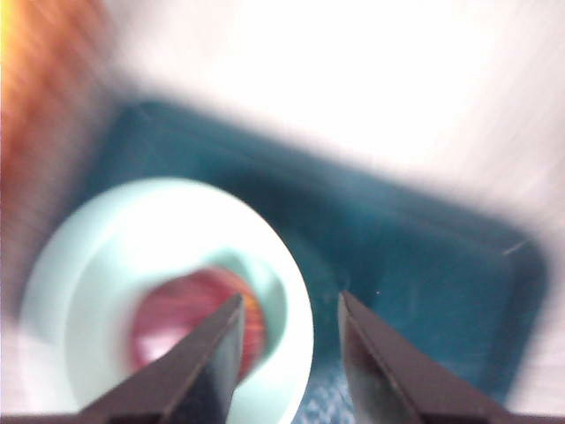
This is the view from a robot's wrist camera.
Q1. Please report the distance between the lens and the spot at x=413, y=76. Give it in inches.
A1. Approximately 8.4 inches.

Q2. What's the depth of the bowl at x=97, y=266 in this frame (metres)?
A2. It's about 0.196 metres away.

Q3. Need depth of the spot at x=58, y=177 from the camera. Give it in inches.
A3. It's roughly 9.8 inches from the lens.

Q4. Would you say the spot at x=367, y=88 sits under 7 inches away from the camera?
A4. no

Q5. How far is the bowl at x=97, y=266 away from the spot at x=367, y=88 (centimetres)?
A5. Roughly 16.8 centimetres in a straight line.

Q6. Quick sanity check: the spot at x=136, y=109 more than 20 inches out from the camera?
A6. no

